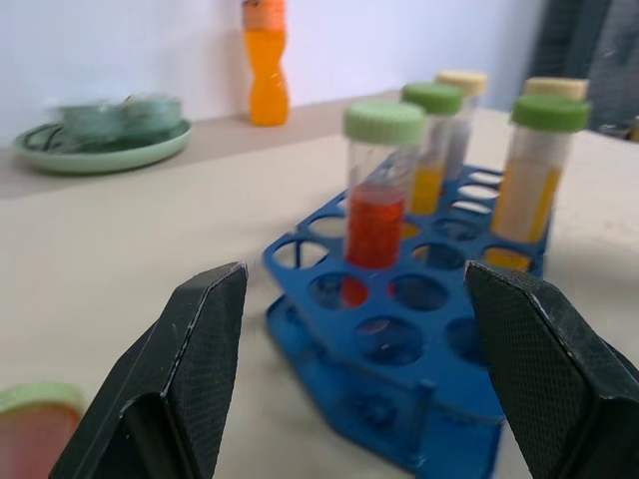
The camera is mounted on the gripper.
Would it be correct to say the orange bottle near (265,15) sits farther from the lens than the light green cap near (440,99)? -> yes
When handing tools across in bottom-to-top image order, which of the orange bottle near (265,15) or the light green cap near (440,99) passes over first? -> the light green cap
Sliding the orange bottle near (265,15) straight sideways in the image until it meets the light green cap near (440,99), which direction would it travel: right or left? -> right
Suppose the orange bottle near (265,15) is pushed on its left side, camera view. Does it slide toward the light green cap near (440,99)? -> yes
If this picture were rotated 90 degrees clockwise, which of the light green cap near (440,99) or the orange bottle near (265,15) would be further left? -> the light green cap
